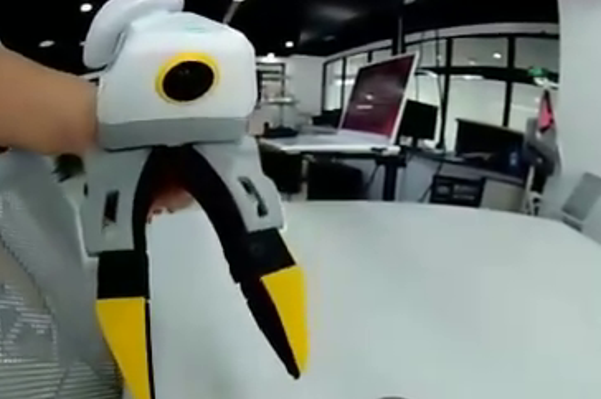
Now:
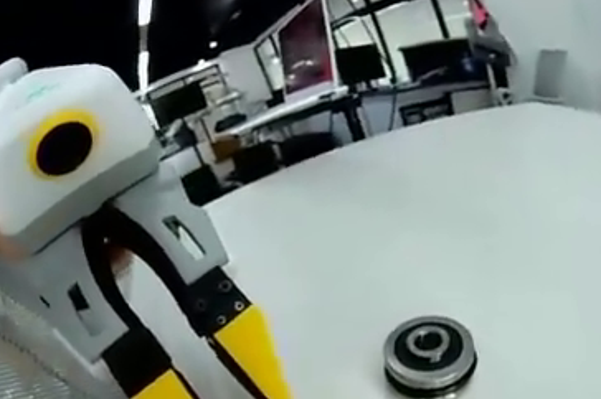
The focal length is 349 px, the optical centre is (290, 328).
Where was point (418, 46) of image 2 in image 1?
[475, 124]
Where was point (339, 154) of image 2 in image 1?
[369, 206]
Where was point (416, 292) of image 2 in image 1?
[400, 371]
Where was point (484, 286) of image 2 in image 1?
[455, 385]
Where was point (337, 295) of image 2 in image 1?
[334, 349]
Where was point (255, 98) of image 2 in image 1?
[304, 109]
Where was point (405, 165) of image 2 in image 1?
[424, 245]
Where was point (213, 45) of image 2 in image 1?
[289, 45]
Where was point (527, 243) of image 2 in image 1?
[502, 360]
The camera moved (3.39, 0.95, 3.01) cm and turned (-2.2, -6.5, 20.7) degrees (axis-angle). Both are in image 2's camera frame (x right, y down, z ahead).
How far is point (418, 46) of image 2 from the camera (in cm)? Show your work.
Same point in image 1: (475, 124)
Lens distortion: too large to triangulate
Depth ≈ 224.9 cm
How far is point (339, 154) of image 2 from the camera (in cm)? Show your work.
Same point in image 1: (369, 206)
Lens distortion: too large to triangulate
Depth ≈ 59.2 cm
